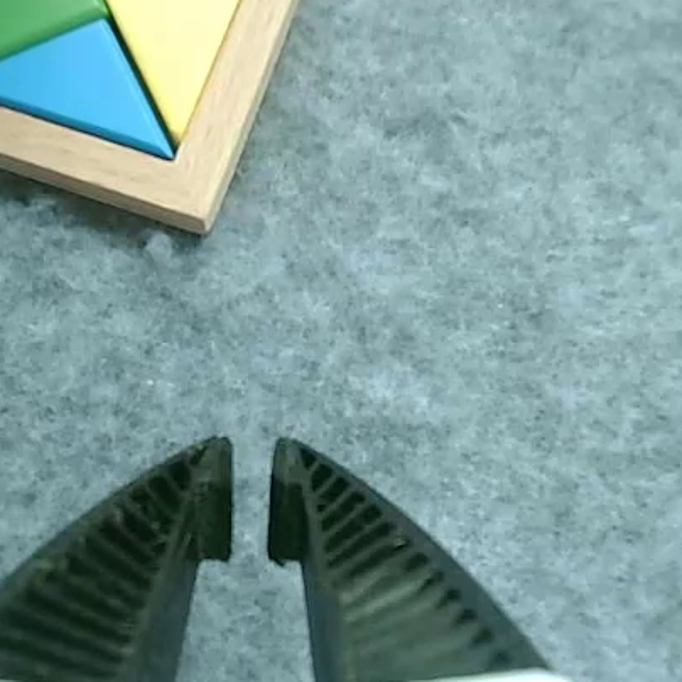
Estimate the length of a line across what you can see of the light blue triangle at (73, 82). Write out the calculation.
Real size ≈ 2.2 cm
Opposite edges: (60, 122), (93, 22)
Apparent size = √((93 − 60)² + (122 − 22)²) = 105 px
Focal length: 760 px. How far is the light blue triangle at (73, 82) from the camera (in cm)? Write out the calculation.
Distance from the camera = focal length × real size / apparent size = 760 × 2.2 / 105 = 15.9 cm
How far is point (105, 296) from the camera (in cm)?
15.0
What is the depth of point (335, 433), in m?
0.145
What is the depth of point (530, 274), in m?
0.154
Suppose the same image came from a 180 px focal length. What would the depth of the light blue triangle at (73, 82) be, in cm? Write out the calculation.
Distance from the camera = focal length × real size / apparent size = 180 × 2.2 / 105 = 3.8 cm
